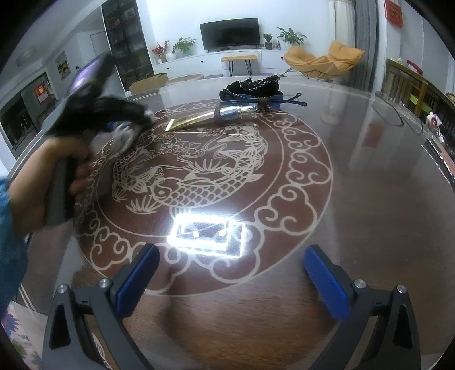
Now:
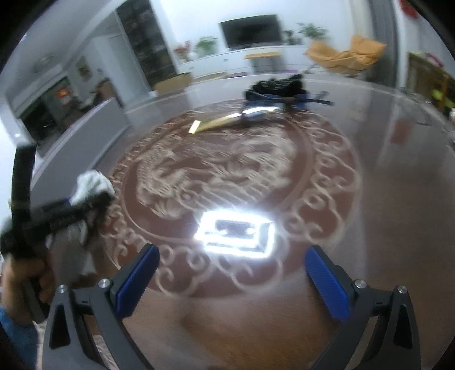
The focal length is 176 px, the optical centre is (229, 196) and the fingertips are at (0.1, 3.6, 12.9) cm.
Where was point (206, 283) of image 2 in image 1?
[184, 277]
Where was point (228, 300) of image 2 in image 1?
[208, 294]
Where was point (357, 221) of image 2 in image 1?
[328, 212]
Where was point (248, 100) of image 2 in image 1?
[224, 100]
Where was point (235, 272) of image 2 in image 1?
[213, 266]
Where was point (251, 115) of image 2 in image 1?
[226, 114]
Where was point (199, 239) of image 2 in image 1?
[174, 234]
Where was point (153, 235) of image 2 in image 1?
[128, 232]
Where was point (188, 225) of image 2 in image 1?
[164, 221]
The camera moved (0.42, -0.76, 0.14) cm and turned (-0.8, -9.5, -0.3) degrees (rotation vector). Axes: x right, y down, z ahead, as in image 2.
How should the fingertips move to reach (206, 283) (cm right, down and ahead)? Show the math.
In image 1: (184, 277)
Lens distortion: too large to triangulate
Estimated depth ~ 13.2 cm
Right of the camera ~ -1.9 cm
Down from the camera ~ 7.2 cm
From the fingertips = (right, down, depth) - fingertips = (-1.9, 7.2, 13.2) - (0.1, 3.6, 12.9) = (-2.0, 3.6, 0.3) cm
Between the fingers? no
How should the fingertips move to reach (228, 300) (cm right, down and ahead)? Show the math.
In image 1: (208, 294)
Lens distortion: too large to triangulate
Estimated depth ~ 11.8 cm
Right of the camera ~ -0.1 cm
Down from the camera ~ 8.0 cm
From the fingertips = (right, down, depth) - fingertips = (-0.1, 8.0, 11.8) - (0.1, 3.6, 12.9) = (-0.2, 4.4, -1.1) cm
Between the fingers? no
